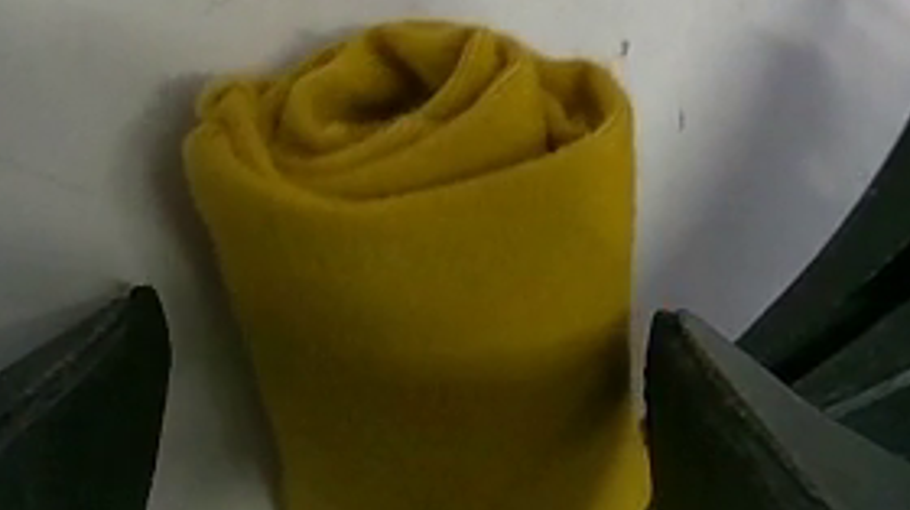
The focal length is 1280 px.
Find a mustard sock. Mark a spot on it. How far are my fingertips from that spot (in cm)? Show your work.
Where the fingertips would meet: pixel (399, 331), depth ≈ 14.9 cm
Mustard sock: pixel (414, 196), depth ≈ 13.0 cm
Forward = object depth - fingertip depth = 13.0 - 14.9 = -1.9 cm
Right of the fingertips ≈ 0.2 cm
Down from the fingertips ≈ -1.6 cm
Straight-line distance = √(forward² + right² + down²) = √((-1.9)² + 0.2² + (-1.6)²) = 2.5 cm
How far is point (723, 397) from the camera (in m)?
0.113
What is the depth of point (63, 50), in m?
0.138
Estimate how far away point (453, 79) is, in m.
0.147
